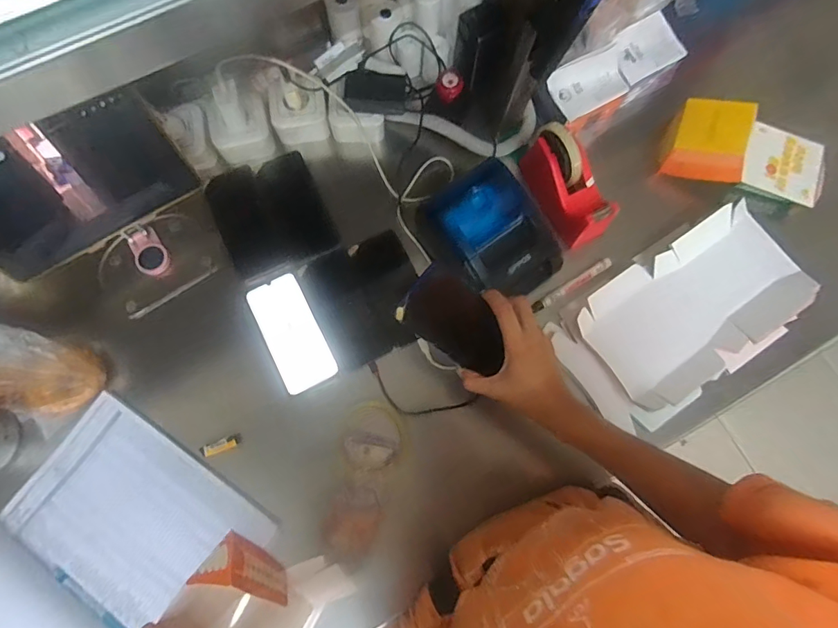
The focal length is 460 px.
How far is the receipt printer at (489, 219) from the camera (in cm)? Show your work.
Endpoints: (454, 180), (529, 293)
True size ≈ 18.2 cm
Size in pixels = √((529 − 454)² + (293 − 180)²) = 136 px
Depth = focal length × true size ÷ size in pixels = 460 × 18.2 ÷ 136 = 61.6 cm
